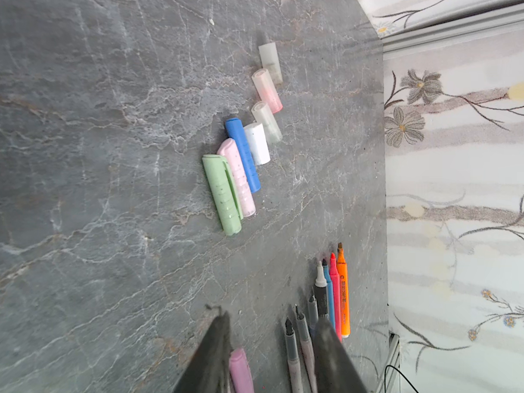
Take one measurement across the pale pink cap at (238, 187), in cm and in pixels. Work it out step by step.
Actual size ~ 5.8 cm
Edge pixels: (224, 141), (248, 216)
Size in the image = sqrt((248 - 224)**2 + (216 - 141)**2) = 79 px
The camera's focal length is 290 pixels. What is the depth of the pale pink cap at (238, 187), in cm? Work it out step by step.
Distance from the camera = focal length * actual size / size in the image = 290 * 5.8 / 79 = 21.3 cm
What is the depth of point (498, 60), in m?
0.656
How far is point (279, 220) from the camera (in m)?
0.284
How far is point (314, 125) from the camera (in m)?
0.360
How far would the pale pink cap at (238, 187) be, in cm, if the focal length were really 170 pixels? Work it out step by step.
Distance from the camera = focal length * actual size / size in the image = 170 * 5.8 / 79 = 12.5 cm
